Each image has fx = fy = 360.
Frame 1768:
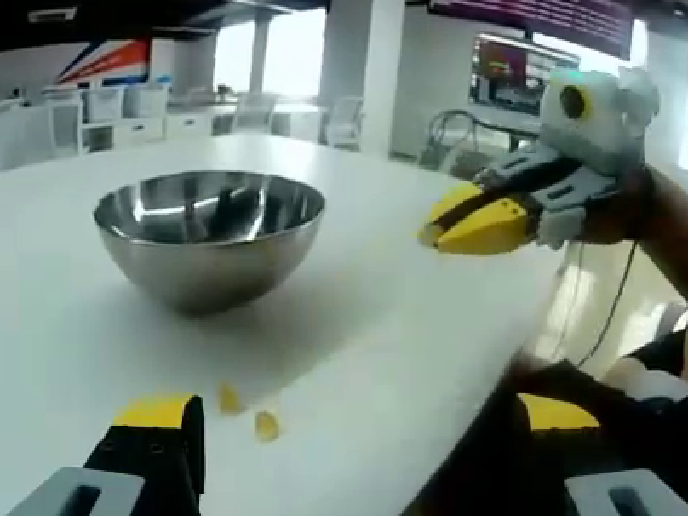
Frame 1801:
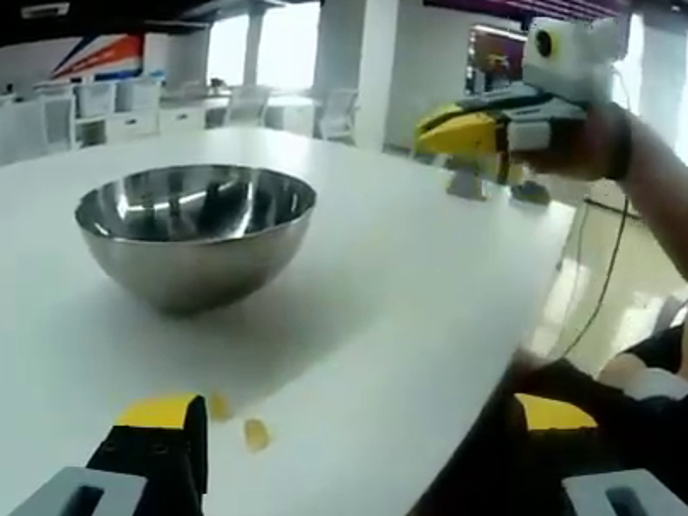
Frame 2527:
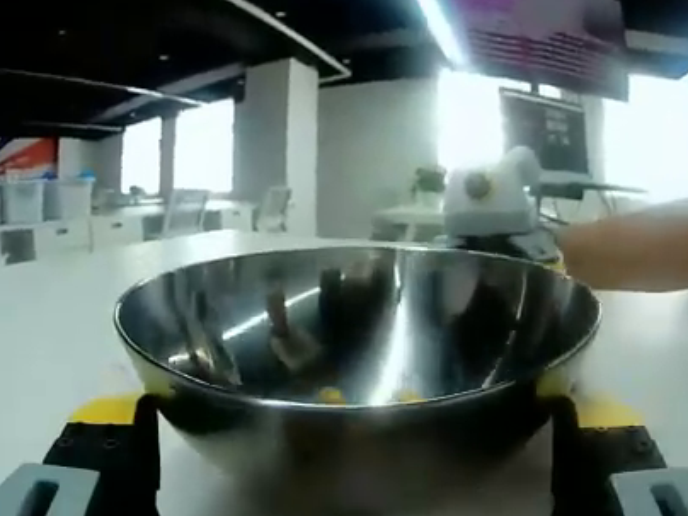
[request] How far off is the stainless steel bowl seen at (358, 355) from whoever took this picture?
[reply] 21.0 cm
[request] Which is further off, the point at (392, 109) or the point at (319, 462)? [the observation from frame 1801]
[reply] The point at (392, 109)
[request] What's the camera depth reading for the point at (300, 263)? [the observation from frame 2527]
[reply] 23.5 cm
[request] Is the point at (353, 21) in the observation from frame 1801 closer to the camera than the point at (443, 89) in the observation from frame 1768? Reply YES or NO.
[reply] YES
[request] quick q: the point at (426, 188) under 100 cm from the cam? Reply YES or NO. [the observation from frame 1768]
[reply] YES
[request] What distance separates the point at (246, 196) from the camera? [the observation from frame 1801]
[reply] 33.4 cm
